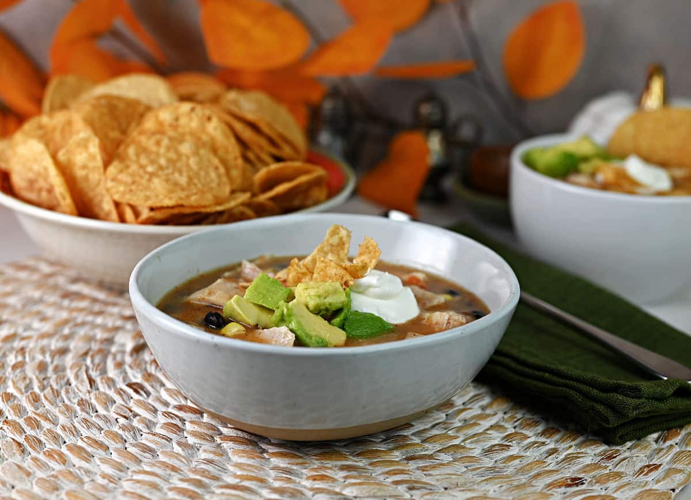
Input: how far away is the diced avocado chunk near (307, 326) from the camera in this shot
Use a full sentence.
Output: The z-distance from the camera to the diced avocado chunk near (307, 326) is 50.6 cm.
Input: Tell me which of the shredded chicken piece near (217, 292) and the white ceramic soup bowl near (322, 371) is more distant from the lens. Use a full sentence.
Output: Comparing the shredded chicken piece near (217, 292) with the white ceramic soup bowl near (322, 371), the object at greater depth is the shredded chicken piece.
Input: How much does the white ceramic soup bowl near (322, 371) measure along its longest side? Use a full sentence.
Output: The overall length of the white ceramic soup bowl near (322, 371) works out to 15.0 cm.
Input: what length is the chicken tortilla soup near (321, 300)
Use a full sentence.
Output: The longest visible dimension of the chicken tortilla soup near (321, 300) is 14.6 cm.
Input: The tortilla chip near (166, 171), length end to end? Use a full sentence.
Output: Tip to tip, the tortilla chip near (166, 171) measures about 6.4 cm.
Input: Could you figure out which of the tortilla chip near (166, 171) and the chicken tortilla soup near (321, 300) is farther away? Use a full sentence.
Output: Looking at the tortilla chip near (166, 171) and the chicken tortilla soup near (321, 300), the one further back is the tortilla chip.
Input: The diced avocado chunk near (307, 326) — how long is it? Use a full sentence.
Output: From one end to the other, the diced avocado chunk near (307, 326) is roughly 3.2 cm.
